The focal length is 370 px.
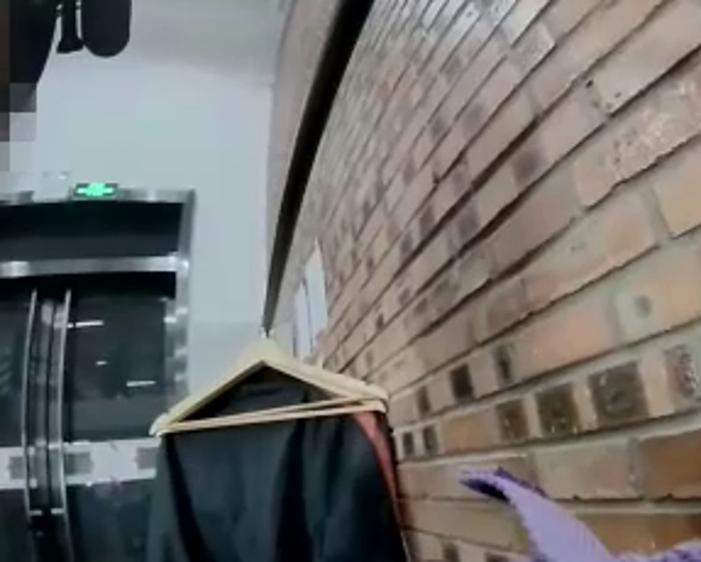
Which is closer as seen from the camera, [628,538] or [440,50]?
[628,538]

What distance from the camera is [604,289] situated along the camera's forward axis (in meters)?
0.26

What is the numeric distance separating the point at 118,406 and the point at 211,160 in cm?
201.3

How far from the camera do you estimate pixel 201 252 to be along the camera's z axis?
2781mm

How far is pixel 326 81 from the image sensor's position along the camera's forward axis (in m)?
0.32

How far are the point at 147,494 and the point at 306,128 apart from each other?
98.59 inches

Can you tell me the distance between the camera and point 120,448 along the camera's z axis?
2.13 m

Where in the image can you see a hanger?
(267, 382)

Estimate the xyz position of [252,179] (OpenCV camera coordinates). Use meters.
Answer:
(-0.813, -0.841, 3.195)

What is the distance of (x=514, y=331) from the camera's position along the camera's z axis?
36.0 cm

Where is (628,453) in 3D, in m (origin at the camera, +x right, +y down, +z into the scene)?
(0.212, 0.127, 0.209)

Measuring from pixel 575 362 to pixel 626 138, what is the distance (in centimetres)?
20.0

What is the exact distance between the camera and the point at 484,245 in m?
0.42

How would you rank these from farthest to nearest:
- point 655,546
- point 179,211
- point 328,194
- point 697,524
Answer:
point 179,211, point 328,194, point 655,546, point 697,524

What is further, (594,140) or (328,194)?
(328,194)

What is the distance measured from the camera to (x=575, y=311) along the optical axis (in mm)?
286

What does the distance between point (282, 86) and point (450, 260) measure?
9.732 ft

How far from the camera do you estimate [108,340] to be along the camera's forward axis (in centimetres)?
243.5
